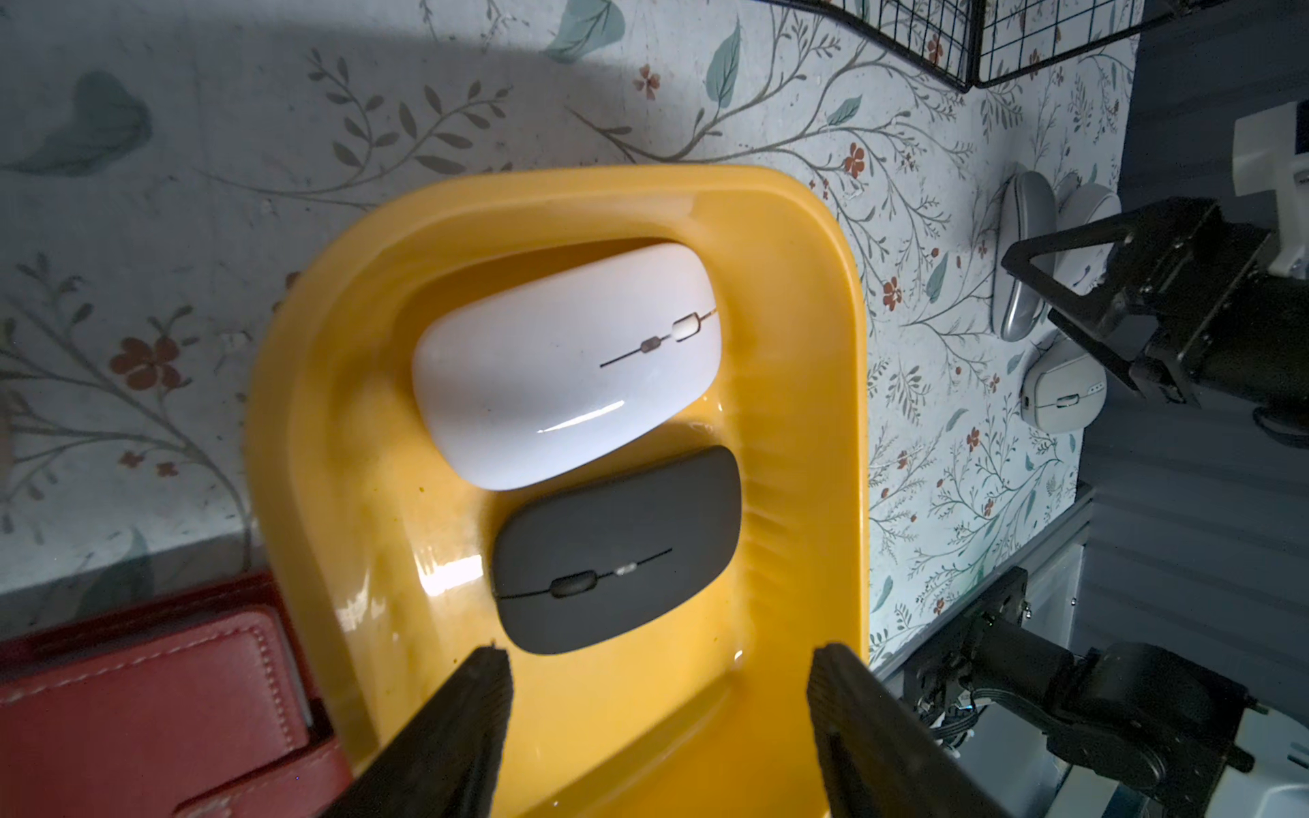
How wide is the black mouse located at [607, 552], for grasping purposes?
Around 5.5 centimetres.
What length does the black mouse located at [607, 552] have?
Around 10.3 centimetres.
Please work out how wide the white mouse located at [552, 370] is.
Around 5.5 centimetres.
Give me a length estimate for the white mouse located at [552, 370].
Around 10.5 centimetres.
